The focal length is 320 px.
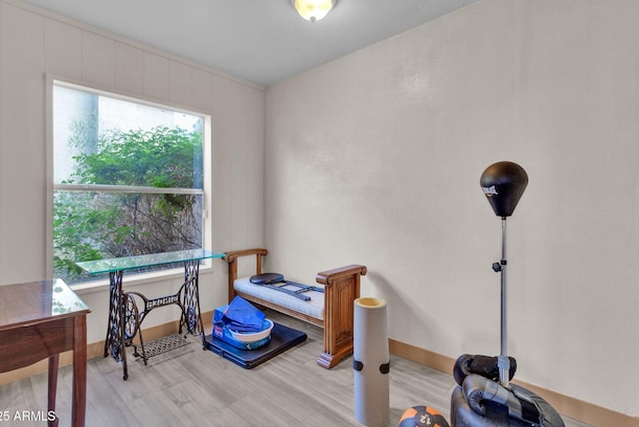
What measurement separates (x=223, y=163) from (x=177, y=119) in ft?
1.97

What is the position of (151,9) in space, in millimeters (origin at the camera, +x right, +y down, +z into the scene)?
(-1194, -1440, 2249)

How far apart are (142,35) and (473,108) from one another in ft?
8.63

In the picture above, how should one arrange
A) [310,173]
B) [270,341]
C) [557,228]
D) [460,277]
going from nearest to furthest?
[557,228] → [460,277] → [270,341] → [310,173]

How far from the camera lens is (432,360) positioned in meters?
2.45

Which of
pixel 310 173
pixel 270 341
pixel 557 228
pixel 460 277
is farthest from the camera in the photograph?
pixel 310 173

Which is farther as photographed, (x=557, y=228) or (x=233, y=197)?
(x=233, y=197)

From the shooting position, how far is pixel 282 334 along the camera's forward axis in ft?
9.70

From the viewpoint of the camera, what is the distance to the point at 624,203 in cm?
174

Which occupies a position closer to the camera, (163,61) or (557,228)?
(557,228)

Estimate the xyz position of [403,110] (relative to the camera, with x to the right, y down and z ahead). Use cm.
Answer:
(67, -83, 259)

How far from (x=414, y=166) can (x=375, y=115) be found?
23.0 inches

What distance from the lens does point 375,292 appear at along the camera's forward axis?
2.77 metres

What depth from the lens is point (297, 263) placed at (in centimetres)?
344

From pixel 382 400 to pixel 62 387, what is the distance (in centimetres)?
210

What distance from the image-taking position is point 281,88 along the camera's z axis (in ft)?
11.7

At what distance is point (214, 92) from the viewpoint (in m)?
3.29

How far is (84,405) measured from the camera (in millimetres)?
1450

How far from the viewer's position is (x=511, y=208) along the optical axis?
1616 millimetres

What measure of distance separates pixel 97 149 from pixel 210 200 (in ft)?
3.44

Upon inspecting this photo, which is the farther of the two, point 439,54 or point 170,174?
point 170,174

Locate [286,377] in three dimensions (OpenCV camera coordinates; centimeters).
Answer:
(-24, 117, 229)

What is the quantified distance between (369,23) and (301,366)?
8.72ft
